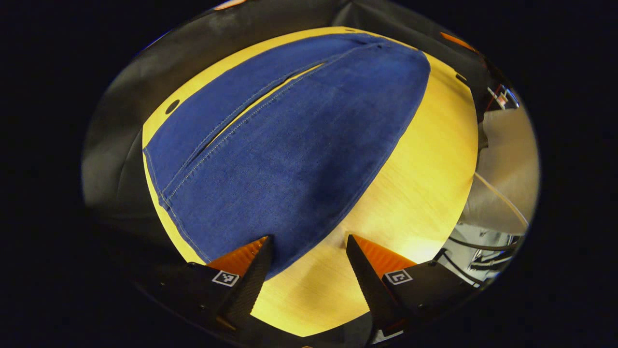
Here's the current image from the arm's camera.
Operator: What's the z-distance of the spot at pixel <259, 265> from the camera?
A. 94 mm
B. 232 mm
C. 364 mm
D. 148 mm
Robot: A
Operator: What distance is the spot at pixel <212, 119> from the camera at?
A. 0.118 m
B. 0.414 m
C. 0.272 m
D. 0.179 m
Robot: D
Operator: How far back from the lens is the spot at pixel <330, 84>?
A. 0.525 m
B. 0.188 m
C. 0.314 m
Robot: B
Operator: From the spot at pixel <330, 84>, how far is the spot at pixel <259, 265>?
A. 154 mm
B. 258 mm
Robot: B
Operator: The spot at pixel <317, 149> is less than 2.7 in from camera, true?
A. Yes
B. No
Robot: B
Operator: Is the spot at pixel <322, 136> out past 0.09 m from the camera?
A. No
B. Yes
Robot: B
